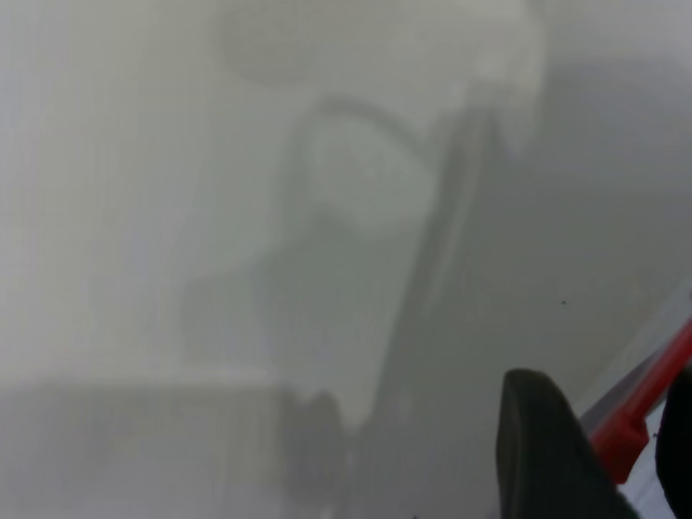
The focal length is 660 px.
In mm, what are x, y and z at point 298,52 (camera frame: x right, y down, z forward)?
(-19, -77, 238)

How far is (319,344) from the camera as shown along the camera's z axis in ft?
0.712

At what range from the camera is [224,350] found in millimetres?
209

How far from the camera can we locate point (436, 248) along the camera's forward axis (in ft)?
0.768

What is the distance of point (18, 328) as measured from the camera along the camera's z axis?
194mm

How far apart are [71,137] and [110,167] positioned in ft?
0.048

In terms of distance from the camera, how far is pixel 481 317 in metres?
0.234

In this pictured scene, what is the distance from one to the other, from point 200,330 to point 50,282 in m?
0.046

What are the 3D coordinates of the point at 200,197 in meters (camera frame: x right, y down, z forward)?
(-0.050, -0.023, 0.217)

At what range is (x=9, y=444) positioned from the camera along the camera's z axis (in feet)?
0.610

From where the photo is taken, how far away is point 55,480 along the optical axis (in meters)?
0.188

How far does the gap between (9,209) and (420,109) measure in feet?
0.470

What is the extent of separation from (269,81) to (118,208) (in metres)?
0.068

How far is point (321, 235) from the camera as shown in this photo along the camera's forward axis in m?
0.227

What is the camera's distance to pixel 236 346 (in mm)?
210

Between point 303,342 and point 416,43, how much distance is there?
125 millimetres

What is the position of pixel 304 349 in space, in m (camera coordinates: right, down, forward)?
(-0.016, 0.027, 0.215)

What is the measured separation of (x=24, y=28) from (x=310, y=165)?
100mm
